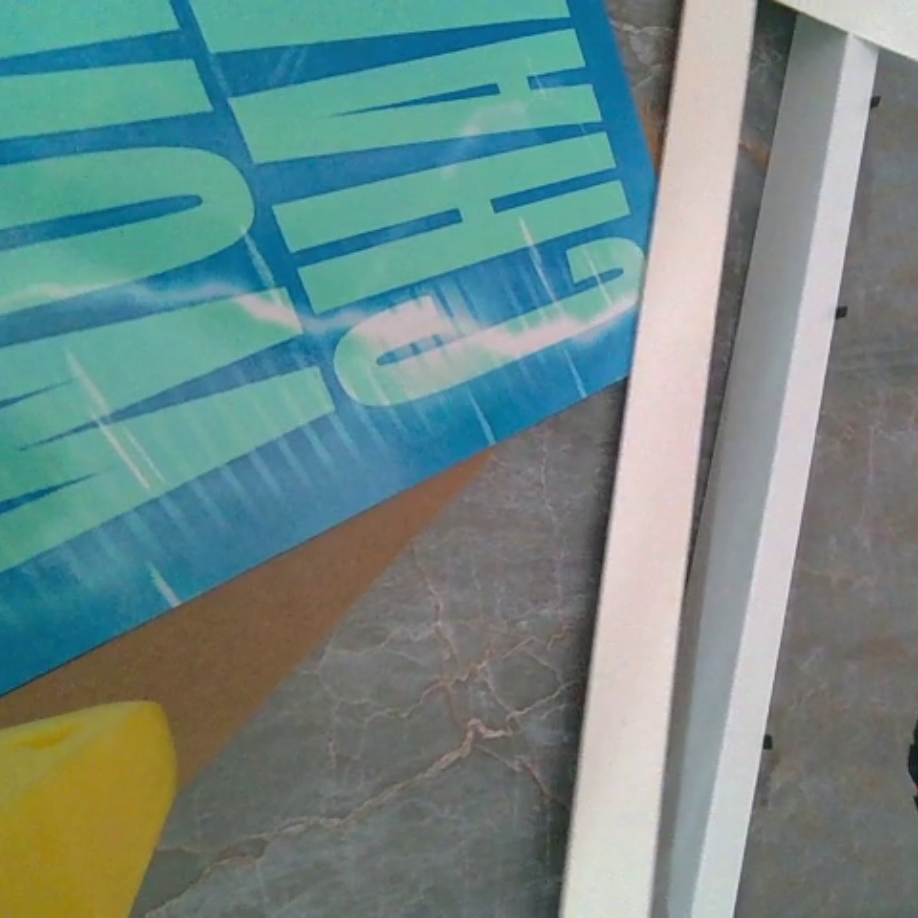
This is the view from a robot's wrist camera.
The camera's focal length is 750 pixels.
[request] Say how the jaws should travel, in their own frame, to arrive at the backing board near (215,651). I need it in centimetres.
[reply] You'd move 6.7 cm to the left, 3.0 cm down and 5.1 cm forward.
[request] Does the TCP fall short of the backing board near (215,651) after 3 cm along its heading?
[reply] yes
